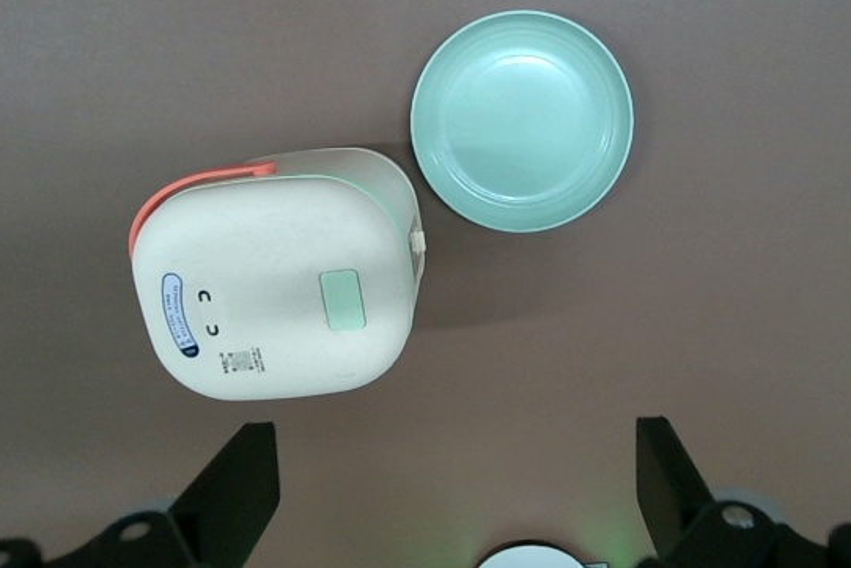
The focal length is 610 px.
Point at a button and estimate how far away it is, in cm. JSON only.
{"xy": [343, 299], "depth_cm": 41.7}
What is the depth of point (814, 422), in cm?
66.1
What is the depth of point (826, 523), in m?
0.70
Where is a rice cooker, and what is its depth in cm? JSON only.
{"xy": [274, 284], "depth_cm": 41.2}
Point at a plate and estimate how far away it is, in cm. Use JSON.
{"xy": [524, 118], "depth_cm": 56.5}
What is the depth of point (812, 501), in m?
0.69
